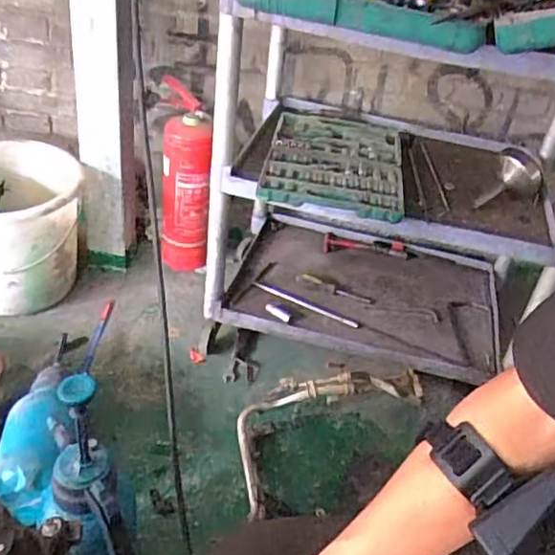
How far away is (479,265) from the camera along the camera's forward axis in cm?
164.1

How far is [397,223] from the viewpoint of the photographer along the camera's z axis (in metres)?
1.098

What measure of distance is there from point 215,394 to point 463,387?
1.834ft

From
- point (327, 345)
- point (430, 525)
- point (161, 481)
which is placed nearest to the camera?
point (430, 525)

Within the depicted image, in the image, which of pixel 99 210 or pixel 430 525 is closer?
pixel 430 525

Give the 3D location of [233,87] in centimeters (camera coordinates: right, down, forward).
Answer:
(-8.8, -38.3, 120.1)

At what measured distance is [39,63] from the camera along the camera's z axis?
5.109 ft

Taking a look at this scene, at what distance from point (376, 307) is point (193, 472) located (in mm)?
585

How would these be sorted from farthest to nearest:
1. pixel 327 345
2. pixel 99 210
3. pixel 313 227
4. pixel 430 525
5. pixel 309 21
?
1. pixel 313 227
2. pixel 99 210
3. pixel 327 345
4. pixel 309 21
5. pixel 430 525

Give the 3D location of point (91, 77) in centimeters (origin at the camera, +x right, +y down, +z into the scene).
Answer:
(-40.9, -44.2, 133.1)

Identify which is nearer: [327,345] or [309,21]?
[309,21]

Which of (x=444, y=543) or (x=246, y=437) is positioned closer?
(x=444, y=543)

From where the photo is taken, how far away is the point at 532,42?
0.846m

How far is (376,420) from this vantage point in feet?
4.362

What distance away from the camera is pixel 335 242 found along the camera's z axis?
167.3 cm

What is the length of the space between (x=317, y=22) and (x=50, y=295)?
928 mm

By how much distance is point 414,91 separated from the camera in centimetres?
162.1

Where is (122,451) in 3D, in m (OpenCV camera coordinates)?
(-0.288, 0.325, 1.170)

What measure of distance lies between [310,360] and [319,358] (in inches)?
0.87

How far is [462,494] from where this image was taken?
0.406 m

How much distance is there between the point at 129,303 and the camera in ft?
5.177

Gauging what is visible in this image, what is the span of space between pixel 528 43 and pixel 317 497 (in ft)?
2.821

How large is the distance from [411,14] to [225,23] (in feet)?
1.125
